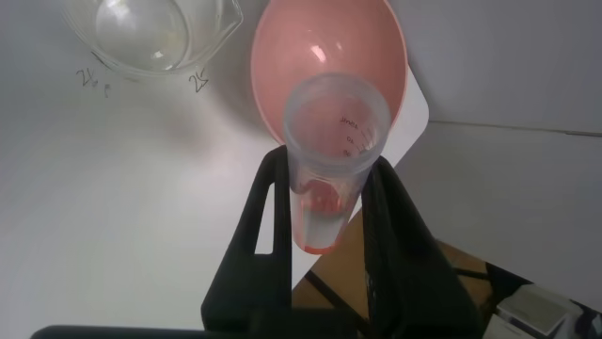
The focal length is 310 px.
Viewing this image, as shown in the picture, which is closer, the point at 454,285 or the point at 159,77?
the point at 454,285

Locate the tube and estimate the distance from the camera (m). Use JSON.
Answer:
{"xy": [331, 169], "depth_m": 0.101}

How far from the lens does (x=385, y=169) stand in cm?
10.7

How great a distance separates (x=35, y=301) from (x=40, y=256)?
3.8cm

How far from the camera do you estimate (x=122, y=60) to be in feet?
0.75

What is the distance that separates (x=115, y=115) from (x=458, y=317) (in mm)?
256

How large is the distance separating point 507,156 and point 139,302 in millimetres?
440

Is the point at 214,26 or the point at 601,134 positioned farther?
the point at 601,134

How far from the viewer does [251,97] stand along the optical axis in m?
0.28

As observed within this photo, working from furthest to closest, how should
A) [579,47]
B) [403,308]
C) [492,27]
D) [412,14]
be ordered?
1. [412,14]
2. [492,27]
3. [579,47]
4. [403,308]

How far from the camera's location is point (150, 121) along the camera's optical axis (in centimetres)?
24.8

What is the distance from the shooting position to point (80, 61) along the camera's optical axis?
218 mm

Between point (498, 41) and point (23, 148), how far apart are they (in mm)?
395

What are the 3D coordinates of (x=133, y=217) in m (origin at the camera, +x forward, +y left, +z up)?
(0.257, 0.140, -0.037)

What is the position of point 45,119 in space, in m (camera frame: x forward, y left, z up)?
(0.215, 0.180, 0.038)

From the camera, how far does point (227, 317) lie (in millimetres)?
68

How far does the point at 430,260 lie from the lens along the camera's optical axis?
0.08 m

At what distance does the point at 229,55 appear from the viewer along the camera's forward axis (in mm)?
266
